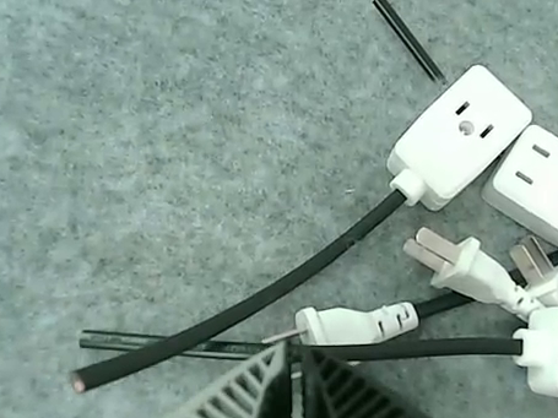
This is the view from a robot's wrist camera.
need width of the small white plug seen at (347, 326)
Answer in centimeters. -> 1.1 cm
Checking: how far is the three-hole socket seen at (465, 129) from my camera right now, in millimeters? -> 202 mm
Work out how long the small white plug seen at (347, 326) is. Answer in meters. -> 0.041 m
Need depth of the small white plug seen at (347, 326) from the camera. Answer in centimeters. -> 17.4 cm
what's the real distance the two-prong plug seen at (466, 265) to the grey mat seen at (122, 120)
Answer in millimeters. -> 124 mm
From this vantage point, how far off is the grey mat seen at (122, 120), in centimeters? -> 18.7 cm
